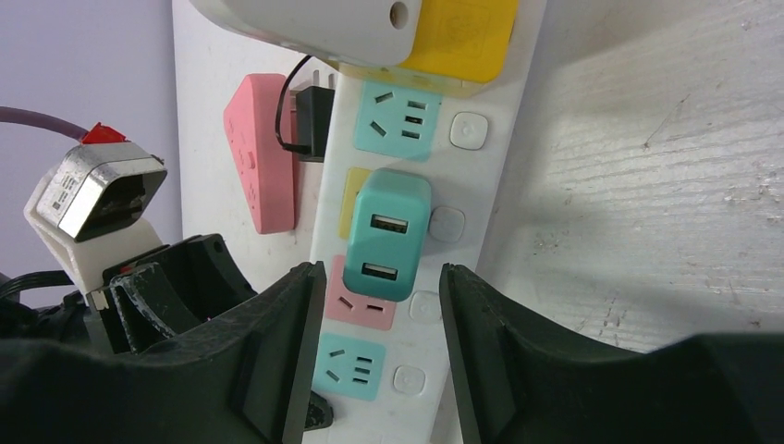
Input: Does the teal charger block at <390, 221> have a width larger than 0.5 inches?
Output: Yes.
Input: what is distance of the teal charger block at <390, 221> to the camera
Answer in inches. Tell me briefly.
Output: I'd estimate 5.7 inches.
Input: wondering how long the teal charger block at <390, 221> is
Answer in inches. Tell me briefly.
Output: 1.9 inches end to end.
